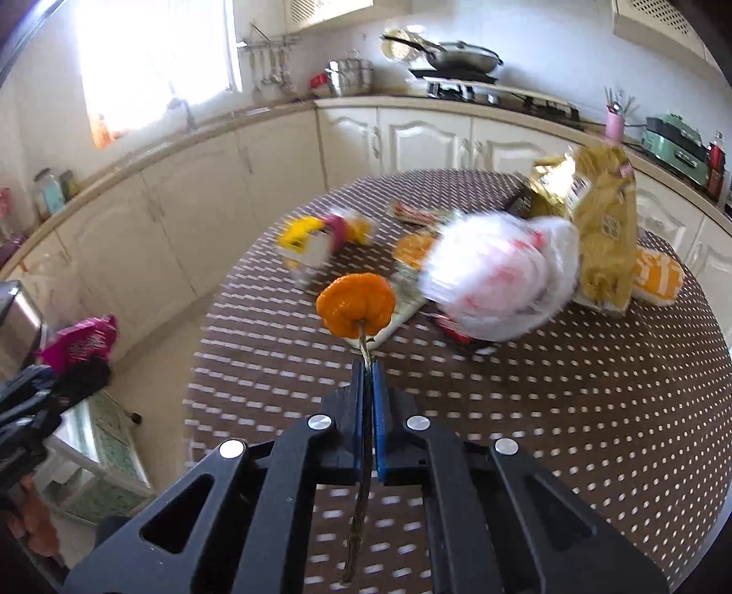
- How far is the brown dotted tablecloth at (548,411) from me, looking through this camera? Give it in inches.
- 4.6 inches.
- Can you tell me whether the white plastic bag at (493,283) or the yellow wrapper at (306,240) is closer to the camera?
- The white plastic bag.
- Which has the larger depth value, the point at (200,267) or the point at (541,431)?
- The point at (200,267).
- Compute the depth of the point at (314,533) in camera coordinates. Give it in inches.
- 3.5 inches.
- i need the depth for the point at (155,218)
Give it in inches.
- 33.8 inches.
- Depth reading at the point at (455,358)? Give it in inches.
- 5.9 inches.
